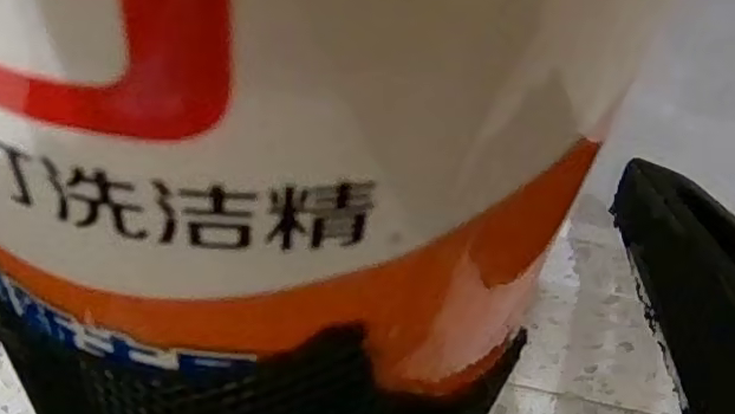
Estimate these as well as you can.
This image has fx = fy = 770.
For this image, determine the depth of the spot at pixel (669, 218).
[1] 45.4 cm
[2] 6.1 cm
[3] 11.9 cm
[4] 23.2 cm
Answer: 3
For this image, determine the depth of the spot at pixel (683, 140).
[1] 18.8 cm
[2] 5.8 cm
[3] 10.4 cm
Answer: 1
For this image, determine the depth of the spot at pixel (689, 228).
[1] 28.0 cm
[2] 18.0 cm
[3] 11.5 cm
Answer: 3
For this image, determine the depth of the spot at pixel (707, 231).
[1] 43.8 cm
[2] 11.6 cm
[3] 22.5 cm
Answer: 2
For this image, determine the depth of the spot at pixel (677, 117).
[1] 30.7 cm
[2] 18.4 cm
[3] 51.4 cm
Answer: 2
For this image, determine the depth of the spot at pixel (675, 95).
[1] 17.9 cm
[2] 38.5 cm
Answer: 1
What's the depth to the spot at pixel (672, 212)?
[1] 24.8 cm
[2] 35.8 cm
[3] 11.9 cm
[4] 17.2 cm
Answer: 3
